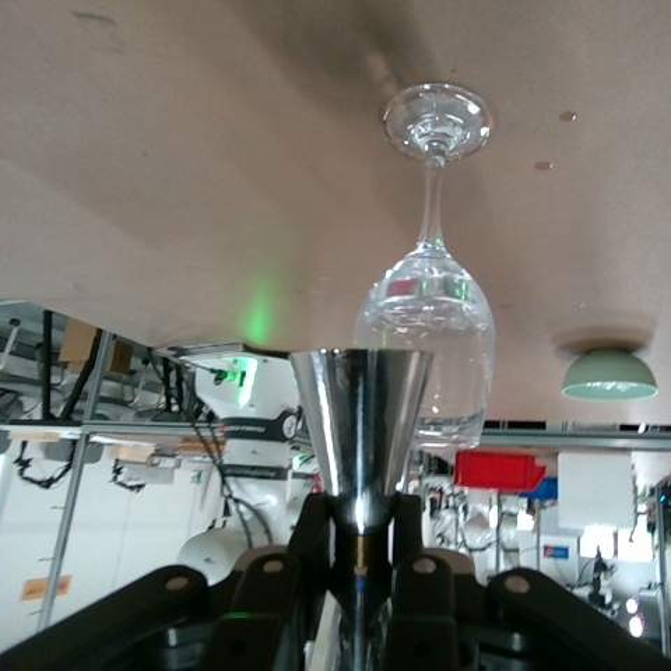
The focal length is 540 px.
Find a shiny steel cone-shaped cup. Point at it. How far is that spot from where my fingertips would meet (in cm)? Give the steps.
Where the fingertips would meet: at (361, 546), depth ≈ 16.4 cm
Shiny steel cone-shaped cup: at (361, 394), depth ≈ 13.9 cm
Ahead = object depth - fingertip depth = 13.9 - 16.4 = -2.5 cm
Right of the fingertips ≈ 0.2 cm
Down from the fingertips ≈ -4.9 cm
Total distance = √(ahead² + right² + down²) = √((-2.5)² + 0.2² + (-4.9)²) = 5.5 cm
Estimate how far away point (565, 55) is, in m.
0.279
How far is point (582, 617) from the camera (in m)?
0.100
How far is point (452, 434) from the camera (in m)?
0.295
